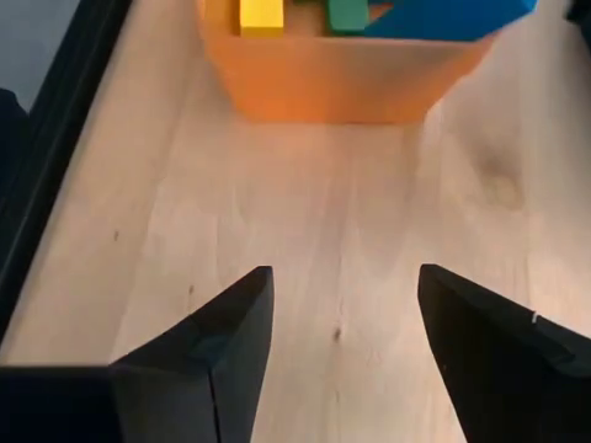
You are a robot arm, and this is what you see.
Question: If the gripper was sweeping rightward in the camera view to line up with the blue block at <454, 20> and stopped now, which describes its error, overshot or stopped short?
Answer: stopped short

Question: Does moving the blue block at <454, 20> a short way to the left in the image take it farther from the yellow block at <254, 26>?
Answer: no

